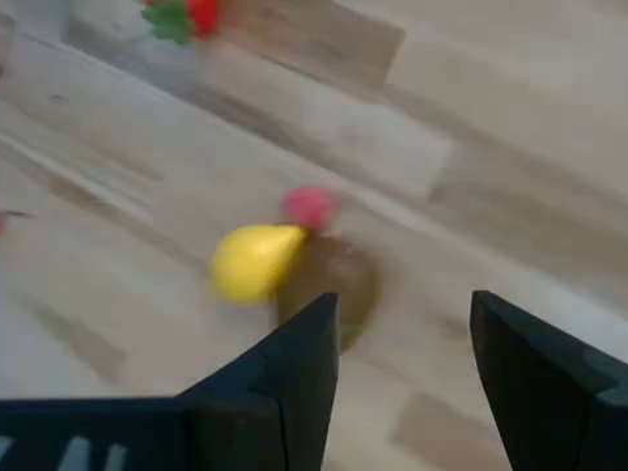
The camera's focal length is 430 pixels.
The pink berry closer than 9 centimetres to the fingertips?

No

